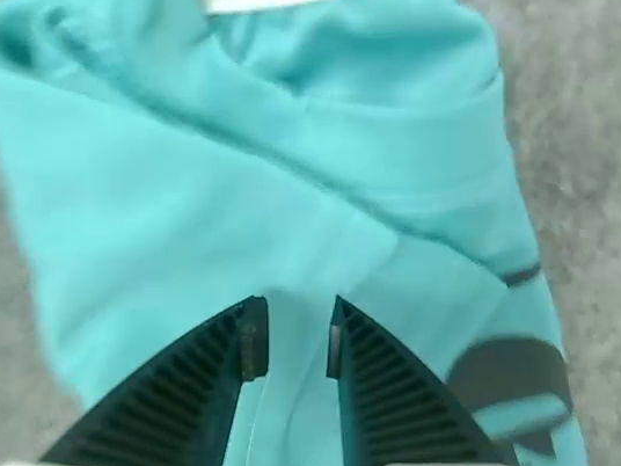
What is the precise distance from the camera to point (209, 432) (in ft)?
0.301

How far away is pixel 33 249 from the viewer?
0.429ft

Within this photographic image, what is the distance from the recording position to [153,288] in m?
0.135

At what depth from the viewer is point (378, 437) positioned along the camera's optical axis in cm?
8.7

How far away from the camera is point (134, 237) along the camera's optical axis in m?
0.129

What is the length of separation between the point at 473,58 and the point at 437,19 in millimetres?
12

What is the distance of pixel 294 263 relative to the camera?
0.443 feet

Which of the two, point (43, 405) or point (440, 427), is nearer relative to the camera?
point (440, 427)

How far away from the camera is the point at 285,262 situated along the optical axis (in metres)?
0.135

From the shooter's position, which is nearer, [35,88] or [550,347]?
[35,88]

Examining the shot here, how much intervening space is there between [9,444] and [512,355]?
0.147 metres

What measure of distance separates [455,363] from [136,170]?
9.8 cm

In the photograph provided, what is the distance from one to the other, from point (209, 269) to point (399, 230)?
5.0cm

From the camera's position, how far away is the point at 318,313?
0.459ft

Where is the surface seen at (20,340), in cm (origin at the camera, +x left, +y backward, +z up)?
(8.0, -14.3, -2.9)

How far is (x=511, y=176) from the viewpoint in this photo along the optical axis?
0.426 feet

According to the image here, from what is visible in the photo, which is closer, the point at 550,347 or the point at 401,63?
the point at 401,63

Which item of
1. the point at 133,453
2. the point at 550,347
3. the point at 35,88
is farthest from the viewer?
the point at 550,347

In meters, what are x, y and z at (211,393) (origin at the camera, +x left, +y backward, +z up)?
(0.018, -0.097, -0.030)

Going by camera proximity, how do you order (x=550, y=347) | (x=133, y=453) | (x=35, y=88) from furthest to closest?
(x=550, y=347) > (x=35, y=88) > (x=133, y=453)

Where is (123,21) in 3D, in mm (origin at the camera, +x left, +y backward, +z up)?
(40, -111, 45)

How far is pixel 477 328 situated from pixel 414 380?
49 mm

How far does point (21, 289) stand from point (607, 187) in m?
0.163
